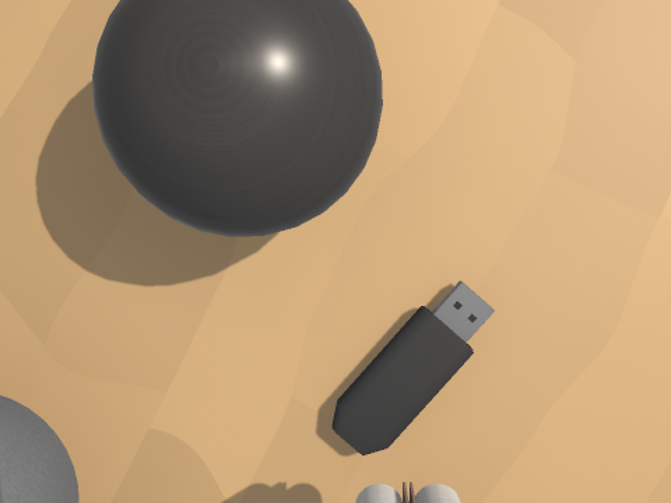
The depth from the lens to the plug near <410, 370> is 170 mm.
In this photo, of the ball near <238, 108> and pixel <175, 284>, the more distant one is pixel <175, 284>.
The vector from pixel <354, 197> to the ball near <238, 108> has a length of 68 mm.
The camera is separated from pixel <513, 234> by 177 mm.
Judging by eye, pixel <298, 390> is 182 mm from the camera.
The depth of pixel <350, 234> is 179 mm.
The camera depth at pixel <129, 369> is 184 mm.
